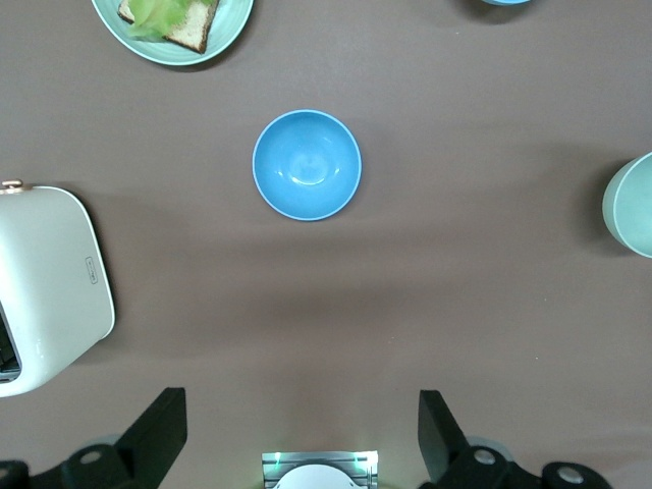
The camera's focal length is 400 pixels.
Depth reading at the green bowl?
about 52.9 centimeters
